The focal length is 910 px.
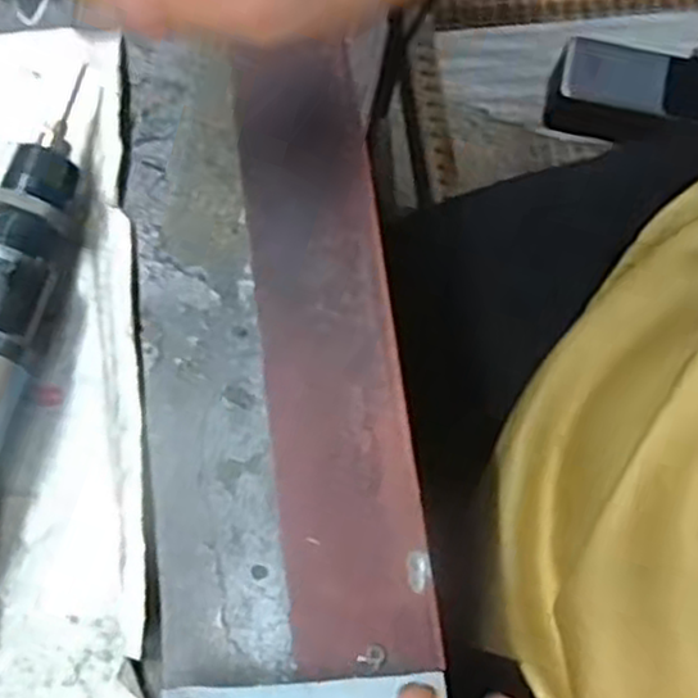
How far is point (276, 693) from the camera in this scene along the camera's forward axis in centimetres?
29.5

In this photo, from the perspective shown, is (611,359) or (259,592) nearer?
(259,592)

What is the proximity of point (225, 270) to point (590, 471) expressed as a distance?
177mm

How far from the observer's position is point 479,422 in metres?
0.477

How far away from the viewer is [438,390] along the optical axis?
0.481 m

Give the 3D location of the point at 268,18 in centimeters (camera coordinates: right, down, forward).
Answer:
(-2.3, -9.2, 26.3)

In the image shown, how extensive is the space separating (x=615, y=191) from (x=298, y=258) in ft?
0.783

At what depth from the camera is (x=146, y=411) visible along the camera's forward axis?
1.057ft

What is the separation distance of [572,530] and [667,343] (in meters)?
0.086

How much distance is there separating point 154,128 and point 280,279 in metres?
0.077

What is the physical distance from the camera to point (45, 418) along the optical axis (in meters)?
0.318

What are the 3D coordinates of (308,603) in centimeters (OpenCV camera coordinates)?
(-1.4, 8.8, 30.9)

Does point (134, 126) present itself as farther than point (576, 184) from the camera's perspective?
No

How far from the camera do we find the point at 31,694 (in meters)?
0.292

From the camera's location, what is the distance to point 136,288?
0.335m

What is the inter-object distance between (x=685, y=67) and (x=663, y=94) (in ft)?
0.111

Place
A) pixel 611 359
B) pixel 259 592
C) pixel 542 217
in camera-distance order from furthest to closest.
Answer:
pixel 542 217 → pixel 611 359 → pixel 259 592

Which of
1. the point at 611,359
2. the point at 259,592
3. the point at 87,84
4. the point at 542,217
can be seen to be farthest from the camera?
the point at 542,217

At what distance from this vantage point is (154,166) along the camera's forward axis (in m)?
0.348

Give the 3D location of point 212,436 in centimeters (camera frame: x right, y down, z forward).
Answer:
(-5.0, 3.2, 32.3)

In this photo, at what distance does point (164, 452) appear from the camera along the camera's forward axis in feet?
1.046

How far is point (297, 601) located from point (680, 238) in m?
0.239

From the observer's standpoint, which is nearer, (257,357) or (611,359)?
(257,357)
